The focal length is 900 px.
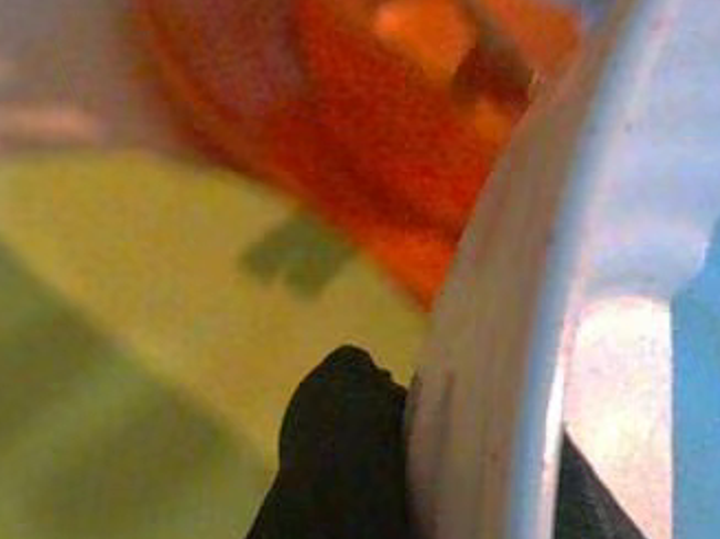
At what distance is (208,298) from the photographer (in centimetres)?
20.6

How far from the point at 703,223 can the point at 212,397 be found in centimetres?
10.3

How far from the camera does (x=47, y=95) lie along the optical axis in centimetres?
25.0

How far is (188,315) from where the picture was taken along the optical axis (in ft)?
0.65

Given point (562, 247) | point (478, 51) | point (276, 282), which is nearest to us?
point (562, 247)

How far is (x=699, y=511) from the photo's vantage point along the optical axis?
0.14 m

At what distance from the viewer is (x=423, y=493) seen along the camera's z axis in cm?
6.9

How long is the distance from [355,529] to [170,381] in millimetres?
125

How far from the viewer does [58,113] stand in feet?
0.81

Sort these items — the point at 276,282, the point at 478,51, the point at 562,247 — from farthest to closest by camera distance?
the point at 478,51 > the point at 276,282 > the point at 562,247

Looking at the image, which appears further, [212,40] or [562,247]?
[212,40]

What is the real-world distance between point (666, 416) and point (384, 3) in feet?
0.81

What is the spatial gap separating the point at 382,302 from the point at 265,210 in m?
0.04

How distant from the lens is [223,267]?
0.21m

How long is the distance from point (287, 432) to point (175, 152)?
0.626 feet

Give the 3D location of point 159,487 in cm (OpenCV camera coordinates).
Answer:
(-3.8, 4.2, 16.5)

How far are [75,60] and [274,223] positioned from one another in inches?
3.42

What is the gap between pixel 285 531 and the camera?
6.6cm

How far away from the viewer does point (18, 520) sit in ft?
0.47

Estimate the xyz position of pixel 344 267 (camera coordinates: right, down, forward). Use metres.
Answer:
(-0.004, 0.000, 0.236)

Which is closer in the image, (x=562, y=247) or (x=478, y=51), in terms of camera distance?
(x=562, y=247)

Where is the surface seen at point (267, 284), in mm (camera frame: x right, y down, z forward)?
(-23, 4, 217)
